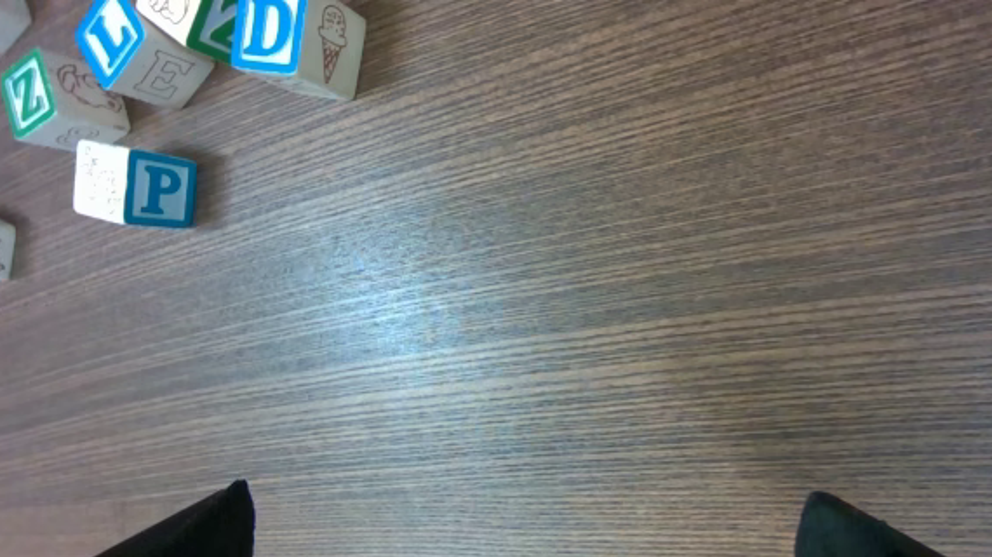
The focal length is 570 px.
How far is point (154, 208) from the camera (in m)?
0.23
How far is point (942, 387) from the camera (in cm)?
15.1
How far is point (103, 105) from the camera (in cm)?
24.5
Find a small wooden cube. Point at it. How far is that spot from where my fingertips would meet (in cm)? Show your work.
Where the fingertips would meet: at (524, 519), depth ≈ 9.5 cm
Small wooden cube: at (61, 110), depth ≈ 23.0 cm
Forward = object depth - fingertip depth = 23.0 - 9.5 = 13.5 cm
Right of the fingertips ≈ -19.1 cm
Down from the fingertips ≈ -11.8 cm
Total distance = √(forward² + right² + down²) = √(13.5² + (-19.1)² + (-11.8)²) = 26.2 cm
